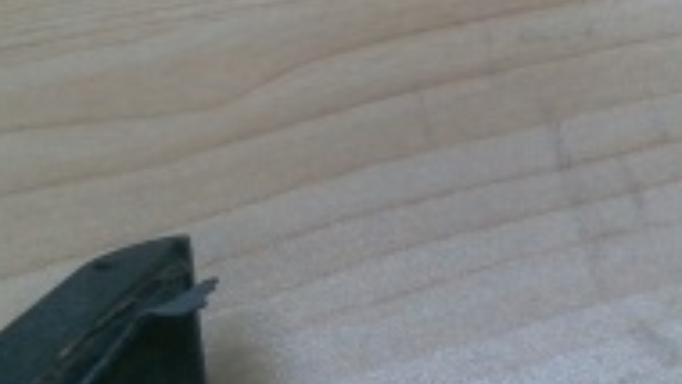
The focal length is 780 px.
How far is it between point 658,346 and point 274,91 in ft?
0.232

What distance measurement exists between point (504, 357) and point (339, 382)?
22mm

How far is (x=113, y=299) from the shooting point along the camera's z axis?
0.078 m

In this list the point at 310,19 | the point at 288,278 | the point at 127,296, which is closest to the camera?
the point at 127,296

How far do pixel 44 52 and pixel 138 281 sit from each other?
70 millimetres

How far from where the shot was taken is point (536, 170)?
11.6cm

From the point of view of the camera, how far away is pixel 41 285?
0.383ft

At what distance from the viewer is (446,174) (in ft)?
0.385

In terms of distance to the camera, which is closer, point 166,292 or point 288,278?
point 166,292

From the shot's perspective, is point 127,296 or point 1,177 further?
point 1,177

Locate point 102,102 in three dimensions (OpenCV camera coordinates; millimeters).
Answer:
(-37, -14, 132)

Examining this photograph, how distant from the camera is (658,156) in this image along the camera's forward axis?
11.4 cm

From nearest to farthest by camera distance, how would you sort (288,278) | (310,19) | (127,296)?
1. (127,296)
2. (288,278)
3. (310,19)

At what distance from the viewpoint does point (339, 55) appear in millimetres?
131

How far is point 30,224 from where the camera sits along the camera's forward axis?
0.122m

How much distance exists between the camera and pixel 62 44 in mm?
139

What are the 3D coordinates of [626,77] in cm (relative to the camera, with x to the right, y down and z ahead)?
(4.6, -1.9, 12.2)

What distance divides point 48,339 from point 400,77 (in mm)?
73

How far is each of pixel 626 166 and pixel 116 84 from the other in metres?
0.082

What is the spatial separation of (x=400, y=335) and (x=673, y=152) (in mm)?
51

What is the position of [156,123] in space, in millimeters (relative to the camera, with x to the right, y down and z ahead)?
(-28, -11, 128)

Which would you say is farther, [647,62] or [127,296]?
[647,62]

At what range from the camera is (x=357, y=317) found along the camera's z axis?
10.8 centimetres
